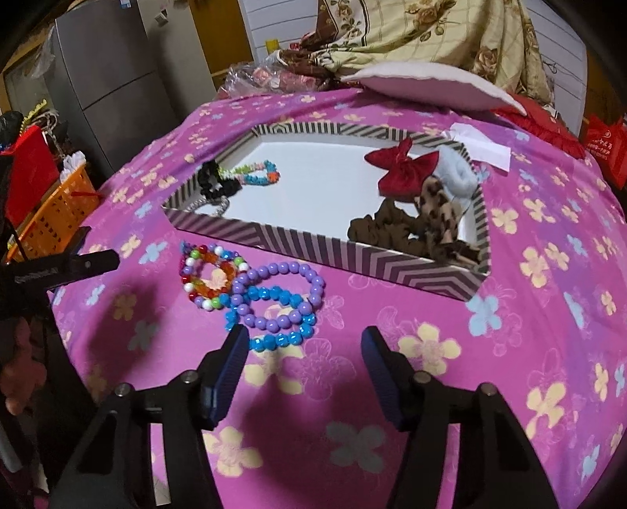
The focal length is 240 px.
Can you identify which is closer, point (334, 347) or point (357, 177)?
point (334, 347)

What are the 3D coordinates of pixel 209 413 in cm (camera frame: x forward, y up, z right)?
(6.3, -4.7, -3.0)

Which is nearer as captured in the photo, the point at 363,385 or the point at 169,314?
the point at 363,385

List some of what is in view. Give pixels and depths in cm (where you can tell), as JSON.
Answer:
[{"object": "tall grey fridge", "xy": [105, 74]}, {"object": "flat pale pink cushion", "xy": [426, 88], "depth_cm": 35.9}, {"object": "cream floral checked blanket", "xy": [438, 35]}, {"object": "orange plastic basket", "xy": [54, 211]}, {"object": "folded white paper", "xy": [482, 147], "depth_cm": 26.1}]

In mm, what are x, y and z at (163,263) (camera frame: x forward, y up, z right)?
(240, 5, -158)

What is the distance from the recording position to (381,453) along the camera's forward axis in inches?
4.23

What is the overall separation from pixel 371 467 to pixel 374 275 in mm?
139

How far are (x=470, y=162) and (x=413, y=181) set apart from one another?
8.8 cm

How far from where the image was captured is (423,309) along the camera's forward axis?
161mm

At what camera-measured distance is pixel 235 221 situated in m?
0.197

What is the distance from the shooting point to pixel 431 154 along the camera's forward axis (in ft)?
0.702

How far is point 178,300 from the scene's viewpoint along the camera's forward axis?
205 mm

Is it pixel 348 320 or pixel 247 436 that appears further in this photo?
pixel 348 320

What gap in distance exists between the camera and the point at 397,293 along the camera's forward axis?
0.569 ft

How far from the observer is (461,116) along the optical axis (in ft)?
1.205

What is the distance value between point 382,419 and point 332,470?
0.149 feet

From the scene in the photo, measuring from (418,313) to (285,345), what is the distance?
100 mm

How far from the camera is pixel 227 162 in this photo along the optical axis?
32.5cm
